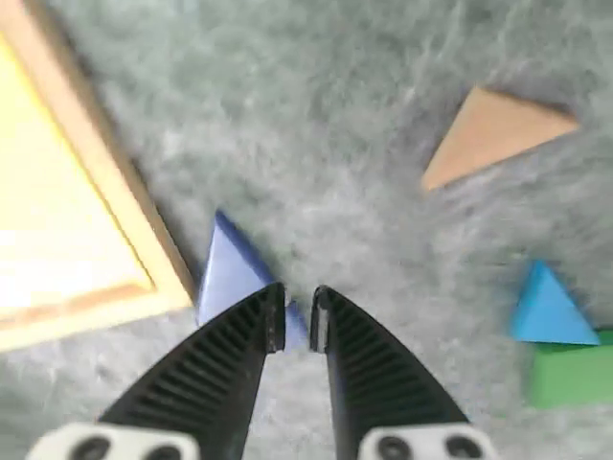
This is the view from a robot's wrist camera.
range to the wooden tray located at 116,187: 0.142 m
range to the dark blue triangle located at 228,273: 0.158 m
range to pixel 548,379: 0.179 m
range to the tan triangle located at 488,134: 0.136 m
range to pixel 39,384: 0.206 m
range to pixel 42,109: 0.130 m
